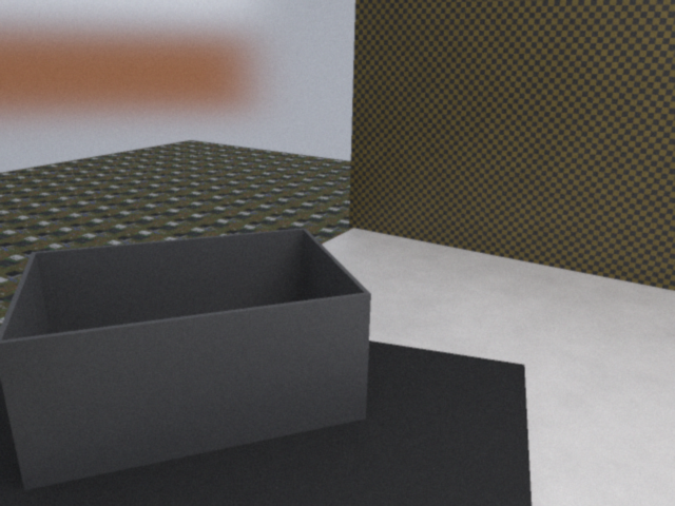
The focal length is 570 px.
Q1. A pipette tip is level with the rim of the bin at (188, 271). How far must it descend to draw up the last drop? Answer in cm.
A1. Approximately 13.5 cm

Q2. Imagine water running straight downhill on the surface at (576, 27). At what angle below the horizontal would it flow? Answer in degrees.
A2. Approximately 90 deg

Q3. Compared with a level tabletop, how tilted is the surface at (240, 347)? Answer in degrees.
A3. Approximately 90 deg

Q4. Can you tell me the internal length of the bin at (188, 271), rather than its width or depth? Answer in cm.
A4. Approximately 30.1 cm

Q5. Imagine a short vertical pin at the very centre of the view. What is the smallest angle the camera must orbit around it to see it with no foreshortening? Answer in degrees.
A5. Approximately 20 deg

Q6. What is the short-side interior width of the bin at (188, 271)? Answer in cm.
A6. Approximately 20.3 cm

